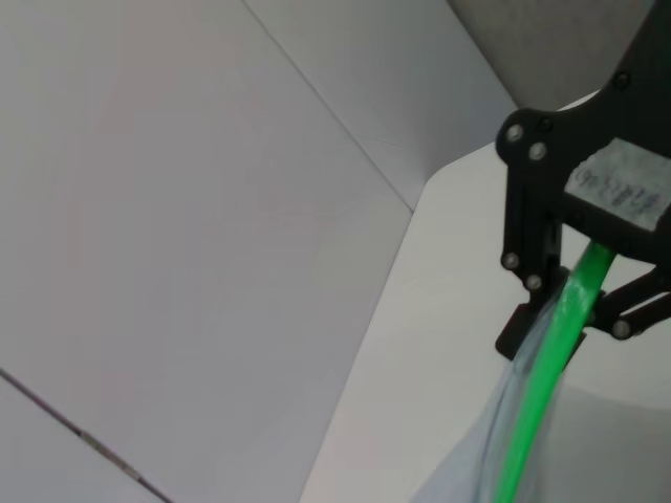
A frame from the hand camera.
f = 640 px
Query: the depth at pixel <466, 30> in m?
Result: 0.90 m.
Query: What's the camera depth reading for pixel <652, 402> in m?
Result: 0.30 m.
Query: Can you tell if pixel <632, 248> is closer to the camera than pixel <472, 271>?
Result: Yes.
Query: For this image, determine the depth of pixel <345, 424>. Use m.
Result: 0.49 m.
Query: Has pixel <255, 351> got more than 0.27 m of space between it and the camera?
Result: Yes.
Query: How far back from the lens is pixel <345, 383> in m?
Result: 0.54 m.
